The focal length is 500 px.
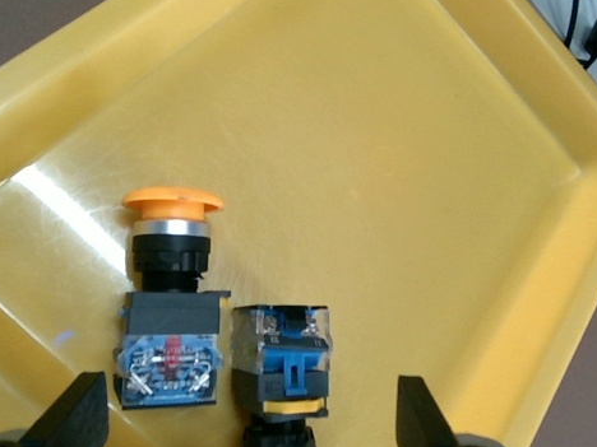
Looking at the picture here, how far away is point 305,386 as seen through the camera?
186 millimetres

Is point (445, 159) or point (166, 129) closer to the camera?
point (166, 129)

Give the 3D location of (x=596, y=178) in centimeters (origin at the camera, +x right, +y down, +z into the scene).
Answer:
(18.8, -2.8, 31.3)

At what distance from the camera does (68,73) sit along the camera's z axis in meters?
0.180

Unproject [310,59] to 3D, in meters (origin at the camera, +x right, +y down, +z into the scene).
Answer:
(0.006, -0.086, 0.255)

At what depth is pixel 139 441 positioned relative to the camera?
0.188 metres

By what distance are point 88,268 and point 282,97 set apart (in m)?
0.121

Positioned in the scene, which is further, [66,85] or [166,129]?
[166,129]

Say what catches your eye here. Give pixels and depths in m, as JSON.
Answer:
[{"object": "yellow tray", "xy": [388, 130], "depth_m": 0.267}]

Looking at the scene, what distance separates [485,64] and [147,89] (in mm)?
211

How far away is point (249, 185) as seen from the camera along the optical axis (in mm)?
227

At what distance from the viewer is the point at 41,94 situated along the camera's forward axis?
0.176 metres

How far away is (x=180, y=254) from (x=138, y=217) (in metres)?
0.038

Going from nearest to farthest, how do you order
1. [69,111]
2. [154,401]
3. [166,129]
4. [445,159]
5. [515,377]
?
[154,401] → [69,111] → [166,129] → [515,377] → [445,159]

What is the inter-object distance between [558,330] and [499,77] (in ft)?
0.520

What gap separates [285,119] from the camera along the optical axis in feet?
0.793

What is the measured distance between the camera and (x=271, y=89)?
0.792ft

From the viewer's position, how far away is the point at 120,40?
191 millimetres
